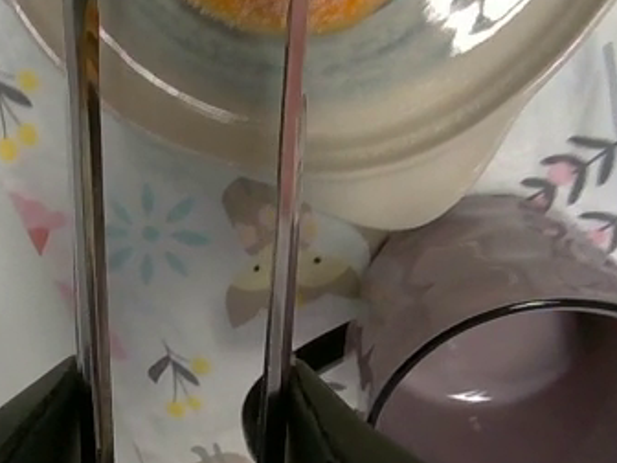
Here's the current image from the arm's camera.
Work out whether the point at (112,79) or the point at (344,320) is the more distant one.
point at (344,320)
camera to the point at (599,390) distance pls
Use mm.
232
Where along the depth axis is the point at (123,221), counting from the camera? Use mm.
253
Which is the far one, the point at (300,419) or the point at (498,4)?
point at (498,4)
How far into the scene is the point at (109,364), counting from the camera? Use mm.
270
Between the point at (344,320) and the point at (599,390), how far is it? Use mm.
85
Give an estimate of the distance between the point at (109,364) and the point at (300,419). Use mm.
173
